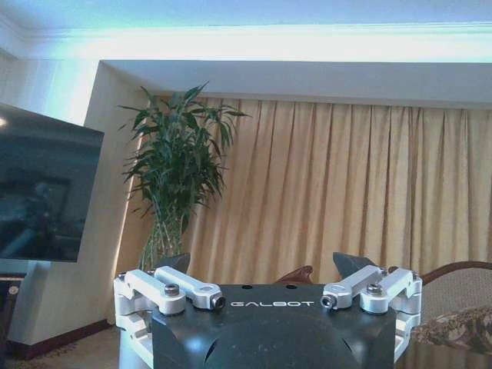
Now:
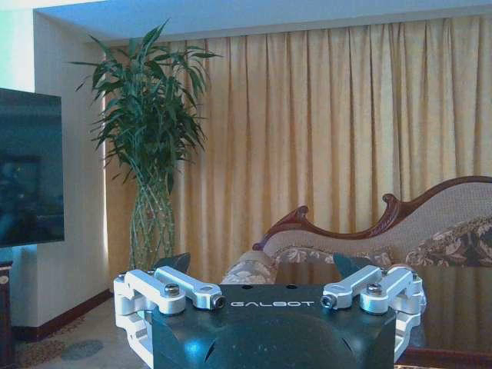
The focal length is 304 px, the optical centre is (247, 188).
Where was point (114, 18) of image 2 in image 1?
[164, 74]
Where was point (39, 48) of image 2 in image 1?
[96, 91]
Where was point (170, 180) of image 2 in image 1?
[185, 221]
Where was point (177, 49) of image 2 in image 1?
[213, 106]
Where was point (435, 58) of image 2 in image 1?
[452, 142]
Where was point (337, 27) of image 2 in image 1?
[361, 104]
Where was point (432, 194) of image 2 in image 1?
[441, 274]
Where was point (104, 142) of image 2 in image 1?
[132, 177]
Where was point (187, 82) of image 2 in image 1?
[216, 135]
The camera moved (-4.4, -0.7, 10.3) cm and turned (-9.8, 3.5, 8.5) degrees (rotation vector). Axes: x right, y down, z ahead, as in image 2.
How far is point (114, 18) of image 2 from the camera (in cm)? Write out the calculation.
Same point in image 1: (164, 74)
Lens distortion: small
Without the rotation = (164, 74) rotated by (9.8, -3.5, -8.5) degrees = (114, 24)
Shift in y = 24 − 18 = 6 px, too small to triangulate
Depth ≈ 221.1 cm
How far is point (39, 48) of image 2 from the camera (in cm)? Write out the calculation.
Same point in image 1: (96, 91)
Lens distortion: small
Without the rotation = (96, 91) rotated by (9.8, -3.5, -8.5) degrees = (42, 53)
Shift in y = 53 − 48 = 5 px, too small to triangulate
Depth ≈ 209.5 cm
